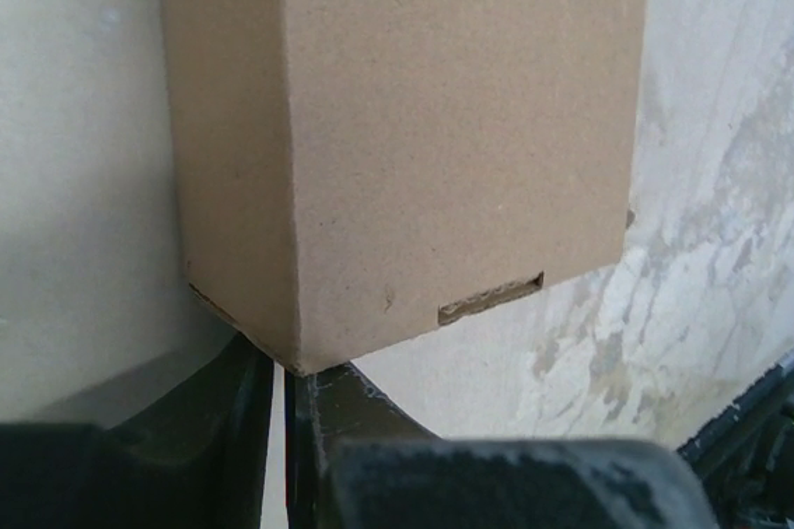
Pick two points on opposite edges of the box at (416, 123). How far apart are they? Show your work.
True size ≈ 10.0 cm
Edges: (172, 123), (633, 123)
Size in the image = 633 - 172 = 461 px
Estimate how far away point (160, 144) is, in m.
0.129
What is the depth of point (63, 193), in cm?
11.9
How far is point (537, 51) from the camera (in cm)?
11.2
